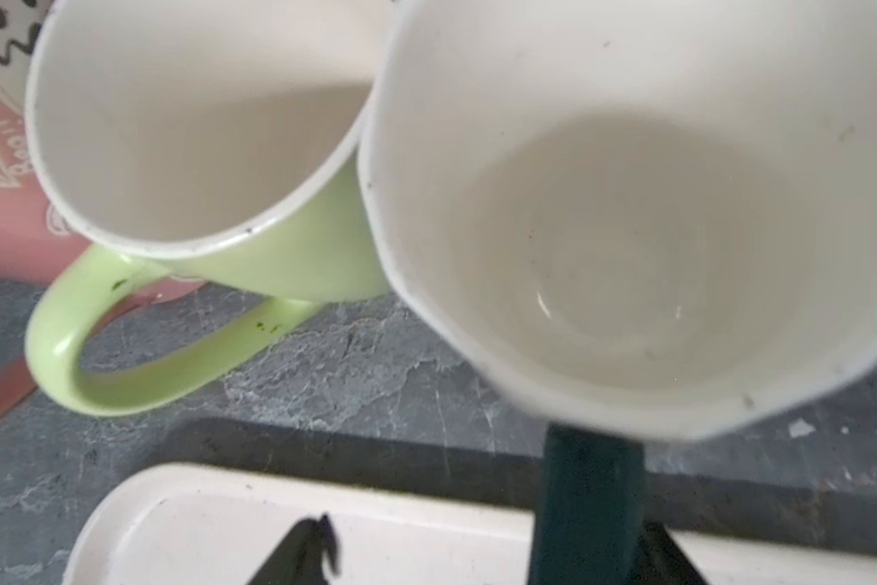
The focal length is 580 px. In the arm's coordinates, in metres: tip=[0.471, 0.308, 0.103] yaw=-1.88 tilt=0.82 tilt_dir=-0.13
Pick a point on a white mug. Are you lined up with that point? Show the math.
White mug: at (637, 1)
Spot straight below the gripper: (527, 491)
Offset right in the picture ~ 0.034 m
Offset up in the picture ~ 0.082 m
Picture right, in the arm's axes = (cos(yaw), sin(yaw)) = (cos(-1.88), sin(-1.88)) = (-0.304, -0.953)
Picture up, in the arm's axes = (-sin(yaw), cos(yaw)) = (0.953, -0.304)
Move = offset right * picture right + offset up * picture up = 0.034 * (-0.304, -0.953) + 0.082 * (0.953, -0.304) = (0.068, -0.057) m
New position = tip + move = (0.471, 0.308) + (0.068, -0.057) = (0.539, 0.251) m
Length of the move = sqrt(0.068**2 + (-0.057)**2) = 0.089 m
Lined up (within 0.02 m)? 0.089 >= 0.02, so no
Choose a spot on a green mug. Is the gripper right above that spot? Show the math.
Green mug: at (215, 33)
Spot straight below the gripper: (527, 491)
Offset right in the picture ~ -0.067 m
Offset up in the picture ~ 0.107 m
Picture right, in the arm's axes = (cos(yaw), sin(yaw)) = (cos(-1.88), sin(-1.88)) = (-0.304, -0.953)
Picture up, in the arm's axes = (-sin(yaw), cos(yaw)) = (0.953, -0.304)
Move = offset right * picture right + offset up * picture up = -0.067 * (-0.304, -0.953) + 0.107 * (0.953, -0.304) = (0.122, 0.031) m
New position = tip + move = (0.471, 0.308) + (0.122, 0.031) = (0.593, 0.339) m
Length of the move = sqrt(0.122**2 + 0.031**2) = 0.126 m
Lined up (within 0.02 m)? 0.126 >= 0.02, so no
